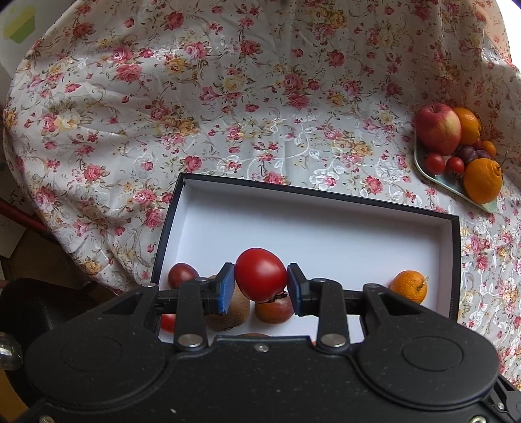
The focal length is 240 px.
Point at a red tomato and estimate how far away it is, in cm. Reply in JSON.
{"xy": [261, 276], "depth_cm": 14.0}
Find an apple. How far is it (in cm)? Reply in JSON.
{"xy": [438, 127], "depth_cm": 24.5}
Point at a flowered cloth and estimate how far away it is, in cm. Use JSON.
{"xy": [131, 94], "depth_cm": 22.3}
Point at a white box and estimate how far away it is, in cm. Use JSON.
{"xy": [355, 241], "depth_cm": 25.0}
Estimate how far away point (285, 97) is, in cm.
31.6
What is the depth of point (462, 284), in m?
0.23
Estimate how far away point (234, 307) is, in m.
0.20
